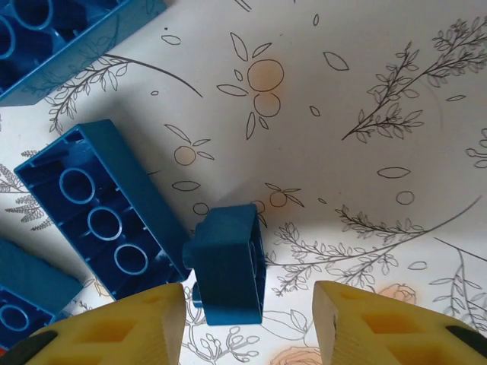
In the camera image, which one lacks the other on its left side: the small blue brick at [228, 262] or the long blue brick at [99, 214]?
The long blue brick
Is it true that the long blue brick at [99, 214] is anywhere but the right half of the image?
Yes
